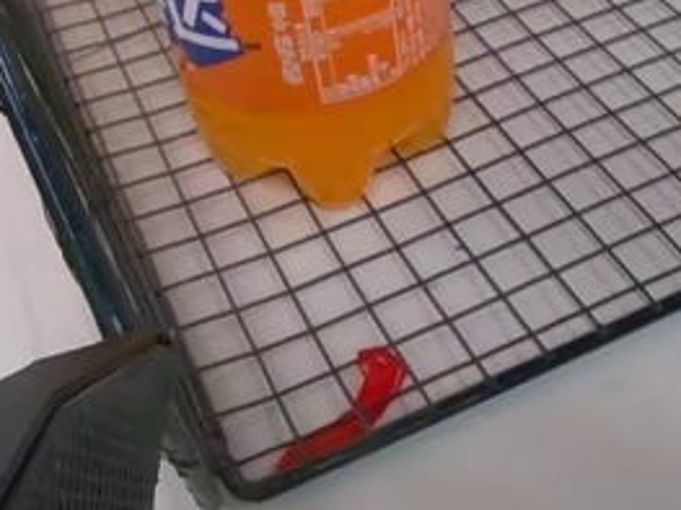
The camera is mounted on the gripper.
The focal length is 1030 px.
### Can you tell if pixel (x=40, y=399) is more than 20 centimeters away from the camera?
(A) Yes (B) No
(B) No

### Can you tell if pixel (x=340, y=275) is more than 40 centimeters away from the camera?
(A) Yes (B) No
(B) No

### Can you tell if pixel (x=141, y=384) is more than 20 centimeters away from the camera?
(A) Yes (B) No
(B) No

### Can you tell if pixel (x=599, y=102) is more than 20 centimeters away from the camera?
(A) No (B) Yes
(B) Yes

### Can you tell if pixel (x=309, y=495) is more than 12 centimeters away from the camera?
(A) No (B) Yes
(B) Yes

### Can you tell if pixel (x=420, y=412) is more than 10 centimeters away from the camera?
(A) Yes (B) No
(A) Yes

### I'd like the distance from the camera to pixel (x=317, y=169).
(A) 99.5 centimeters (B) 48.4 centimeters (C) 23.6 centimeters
(C) 23.6 centimeters

